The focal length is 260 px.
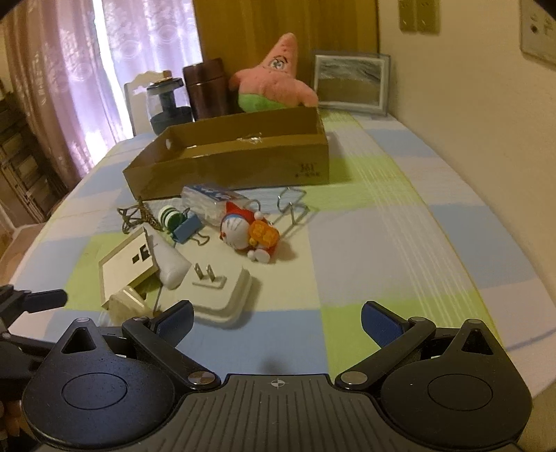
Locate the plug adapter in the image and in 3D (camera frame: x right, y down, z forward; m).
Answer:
(226, 292), at (-0.045, 0.046, 0.226)

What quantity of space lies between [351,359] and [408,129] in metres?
0.559

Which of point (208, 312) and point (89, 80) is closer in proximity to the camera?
point (208, 312)

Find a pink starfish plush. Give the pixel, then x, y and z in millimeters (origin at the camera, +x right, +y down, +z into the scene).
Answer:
[274,83], at (-8, -374, 540)

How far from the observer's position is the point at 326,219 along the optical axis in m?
0.325

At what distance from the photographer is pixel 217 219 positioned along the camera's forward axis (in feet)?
0.997

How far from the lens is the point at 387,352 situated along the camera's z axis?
0.067m

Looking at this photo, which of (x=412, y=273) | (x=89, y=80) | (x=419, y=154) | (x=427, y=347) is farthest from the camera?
(x=89, y=80)

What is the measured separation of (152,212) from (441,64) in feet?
1.944

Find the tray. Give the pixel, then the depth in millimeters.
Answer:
(236, 156), 355 millimeters

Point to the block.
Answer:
(127,302)

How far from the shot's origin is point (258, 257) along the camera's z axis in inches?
11.02

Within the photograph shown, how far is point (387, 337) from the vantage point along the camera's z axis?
0.101 metres

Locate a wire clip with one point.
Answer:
(292, 206)

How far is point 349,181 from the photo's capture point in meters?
0.385

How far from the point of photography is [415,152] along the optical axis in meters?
0.444

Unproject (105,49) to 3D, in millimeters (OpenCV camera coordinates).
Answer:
(-1077, -1194, 1015)

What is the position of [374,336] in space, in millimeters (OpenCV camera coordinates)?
(47, 46, 114)

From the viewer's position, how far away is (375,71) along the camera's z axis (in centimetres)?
53.3

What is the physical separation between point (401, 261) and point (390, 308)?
64mm

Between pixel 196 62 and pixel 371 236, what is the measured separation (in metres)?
1.532

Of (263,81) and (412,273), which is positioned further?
(263,81)
